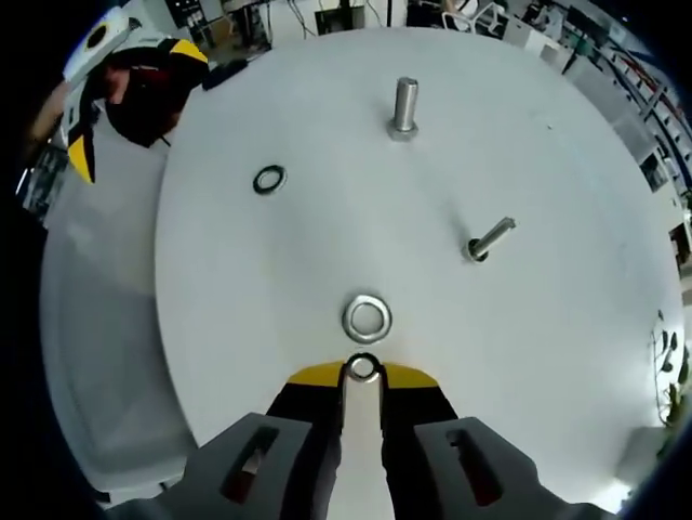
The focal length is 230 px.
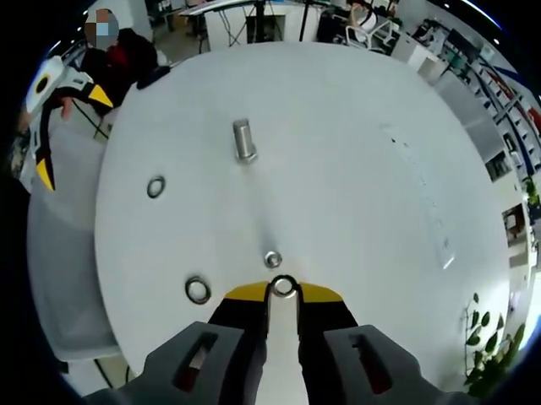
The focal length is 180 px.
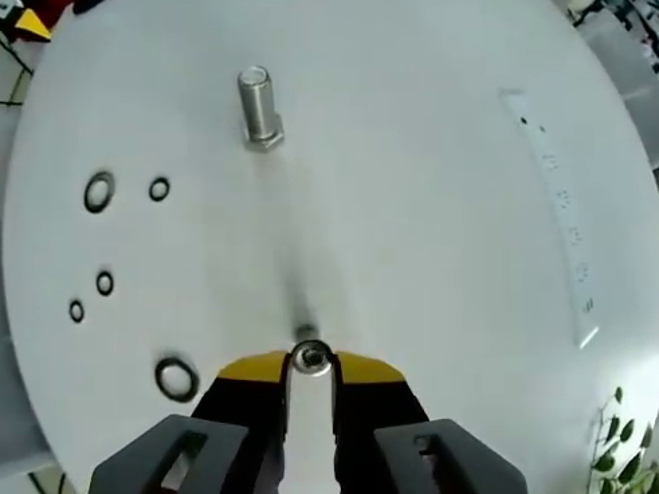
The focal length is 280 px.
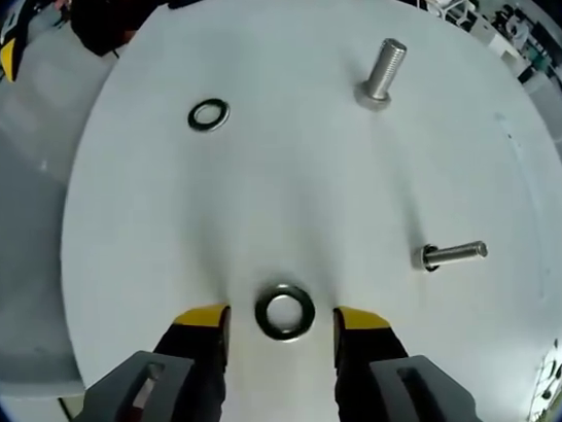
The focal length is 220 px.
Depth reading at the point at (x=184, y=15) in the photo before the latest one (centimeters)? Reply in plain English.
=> The camera is separated from the point at (x=184, y=15) in the photo before the latest one by 20.7 centimetres.
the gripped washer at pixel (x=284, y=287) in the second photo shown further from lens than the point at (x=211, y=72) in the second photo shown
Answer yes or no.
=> No
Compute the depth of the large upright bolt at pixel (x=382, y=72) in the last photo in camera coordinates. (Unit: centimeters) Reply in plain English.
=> Looking through the camera, the large upright bolt at pixel (x=382, y=72) in the last photo is about 13.1 centimetres away.
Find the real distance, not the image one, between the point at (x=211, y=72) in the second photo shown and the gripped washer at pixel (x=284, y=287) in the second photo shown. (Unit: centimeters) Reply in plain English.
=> As the crow flies, the point at (x=211, y=72) in the second photo shown to the gripped washer at pixel (x=284, y=287) in the second photo shown is 46.3 centimetres.
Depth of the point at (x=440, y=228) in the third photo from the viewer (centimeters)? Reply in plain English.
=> The scene depth at the point at (x=440, y=228) in the third photo is 20.3 centimetres.
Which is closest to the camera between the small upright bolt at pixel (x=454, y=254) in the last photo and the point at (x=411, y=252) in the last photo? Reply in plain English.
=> The nearer to the camera, of the small upright bolt at pixel (x=454, y=254) in the last photo and the point at (x=411, y=252) in the last photo, is the small upright bolt at pixel (x=454, y=254) in the last photo.
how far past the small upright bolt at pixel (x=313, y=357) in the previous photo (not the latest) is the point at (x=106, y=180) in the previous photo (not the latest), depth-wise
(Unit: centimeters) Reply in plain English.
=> From the camera, the point at (x=106, y=180) in the previous photo (not the latest) is more distant than the small upright bolt at pixel (x=313, y=357) in the previous photo (not the latest) by 5.3 centimetres.
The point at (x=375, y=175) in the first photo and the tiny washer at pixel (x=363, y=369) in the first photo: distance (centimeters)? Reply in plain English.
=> The straight-line distance between the point at (x=375, y=175) in the first photo and the tiny washer at pixel (x=363, y=369) in the first photo is 15.9 centimetres.
